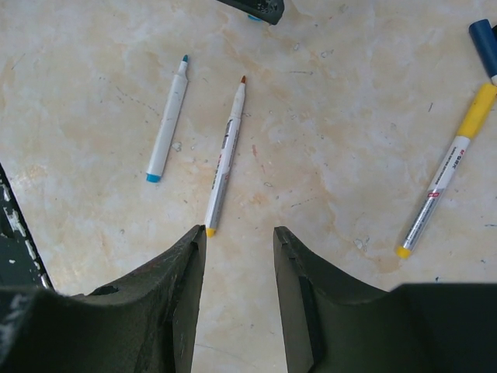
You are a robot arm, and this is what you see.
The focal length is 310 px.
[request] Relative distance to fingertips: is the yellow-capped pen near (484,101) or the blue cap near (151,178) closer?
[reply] blue cap
